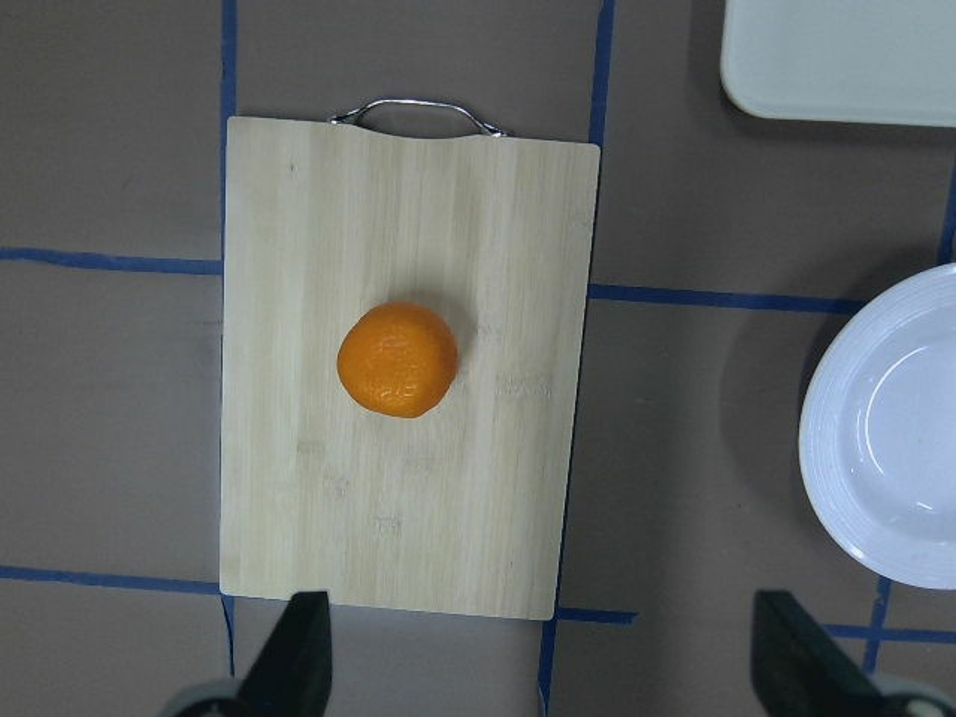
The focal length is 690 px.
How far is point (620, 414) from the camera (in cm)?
48.5
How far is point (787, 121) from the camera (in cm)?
45.1
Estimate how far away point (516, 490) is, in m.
0.482
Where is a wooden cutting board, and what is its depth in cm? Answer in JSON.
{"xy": [433, 511], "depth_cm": 48.5}
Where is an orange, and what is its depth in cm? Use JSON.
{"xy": [396, 362], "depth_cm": 39.9}
